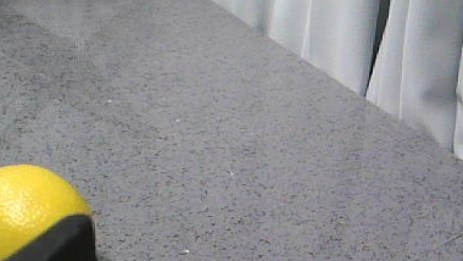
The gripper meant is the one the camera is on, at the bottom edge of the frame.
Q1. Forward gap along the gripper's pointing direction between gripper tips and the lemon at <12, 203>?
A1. 18 cm

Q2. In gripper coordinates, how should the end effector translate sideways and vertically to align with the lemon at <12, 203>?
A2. left by 16 cm, down by 9 cm

